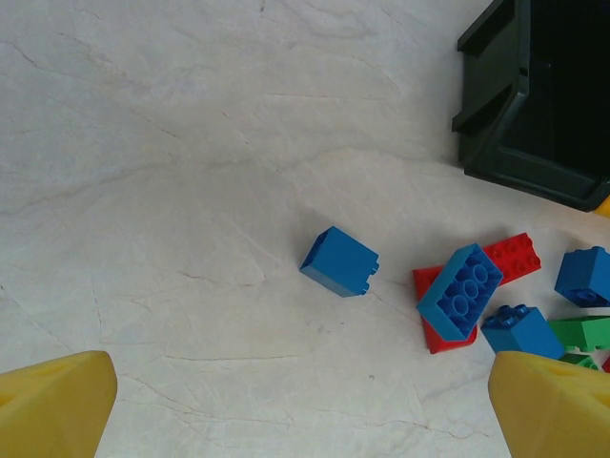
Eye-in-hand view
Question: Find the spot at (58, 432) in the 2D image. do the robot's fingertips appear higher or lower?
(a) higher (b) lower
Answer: (a)

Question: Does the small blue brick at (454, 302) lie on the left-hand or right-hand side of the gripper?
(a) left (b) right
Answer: (b)

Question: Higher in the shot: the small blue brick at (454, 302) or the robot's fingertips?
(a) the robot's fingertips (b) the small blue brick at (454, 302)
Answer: (b)

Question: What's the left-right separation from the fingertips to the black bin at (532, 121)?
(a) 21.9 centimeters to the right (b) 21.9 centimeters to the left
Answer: (a)

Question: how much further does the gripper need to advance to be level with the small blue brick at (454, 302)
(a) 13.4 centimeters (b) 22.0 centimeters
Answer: (a)

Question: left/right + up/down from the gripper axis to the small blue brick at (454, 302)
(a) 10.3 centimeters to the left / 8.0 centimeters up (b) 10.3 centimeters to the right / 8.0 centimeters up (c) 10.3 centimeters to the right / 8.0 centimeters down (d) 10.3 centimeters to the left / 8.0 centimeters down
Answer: (c)

